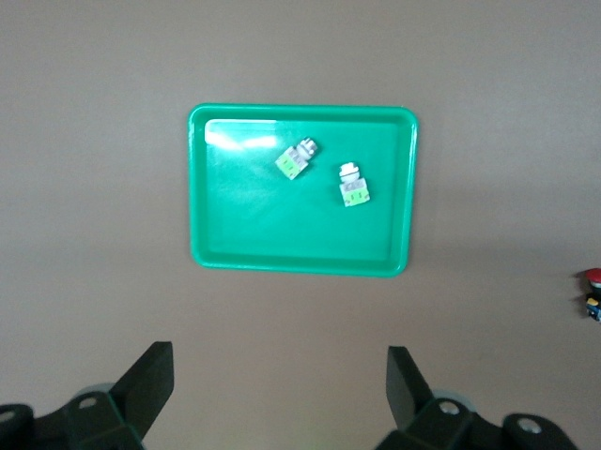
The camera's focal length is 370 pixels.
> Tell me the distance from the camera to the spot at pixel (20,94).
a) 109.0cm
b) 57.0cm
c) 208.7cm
b)
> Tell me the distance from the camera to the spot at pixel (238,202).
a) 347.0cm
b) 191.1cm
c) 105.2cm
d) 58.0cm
d)
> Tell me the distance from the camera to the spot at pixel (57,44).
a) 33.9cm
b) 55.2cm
b)
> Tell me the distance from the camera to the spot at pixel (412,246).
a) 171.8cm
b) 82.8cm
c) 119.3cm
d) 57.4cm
d)
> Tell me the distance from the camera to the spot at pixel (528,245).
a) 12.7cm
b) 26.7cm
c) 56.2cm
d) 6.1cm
c)
